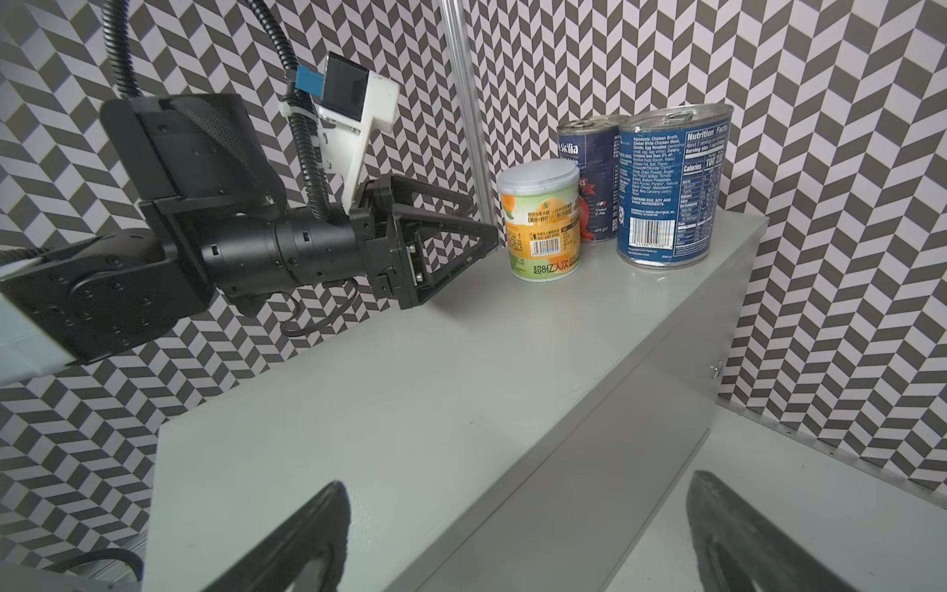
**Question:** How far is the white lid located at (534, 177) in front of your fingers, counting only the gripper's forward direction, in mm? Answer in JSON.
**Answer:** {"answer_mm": 235}

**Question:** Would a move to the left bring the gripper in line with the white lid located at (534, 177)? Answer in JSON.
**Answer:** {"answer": false}

